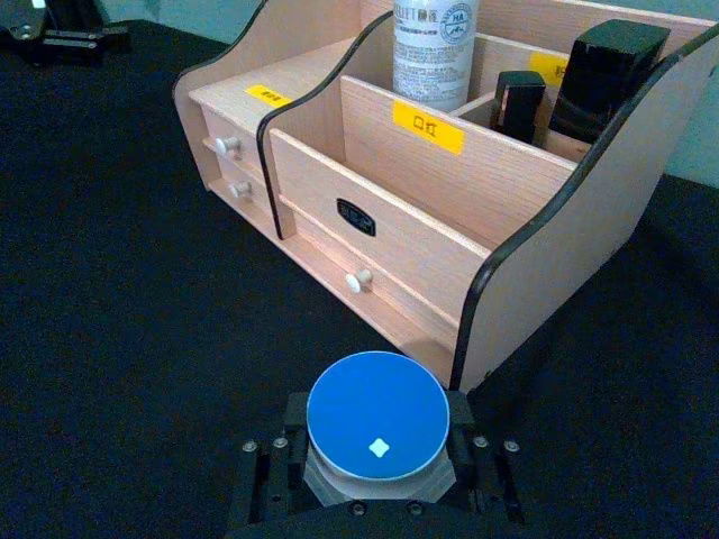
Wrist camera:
Input: Compute the depth of the surface at x=112, y=496 in camera coordinates. Answer in centimetres.
Output: 20.4
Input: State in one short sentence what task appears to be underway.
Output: A gripper holding a round blue-topped item seems to be putting things away in a wooden desktop organizer.
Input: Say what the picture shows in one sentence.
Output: The picture shows a gripper holding a round blue-topped object in front of a wooden organizer on a black surface.
Input: What depth would a depth sensor at the camera report for the surface at x=147, y=49? Answer in centimetres.
Output: 66.9
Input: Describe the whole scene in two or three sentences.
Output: A light wooden organizer with dark curved edges, small drawers and yellow labels sits on a black surface. A white bottle or can and some glossy black boxy items stand in its compartments. In the foreground, a black gripper holds a round item with a blue top.
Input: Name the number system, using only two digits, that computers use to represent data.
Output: Binary
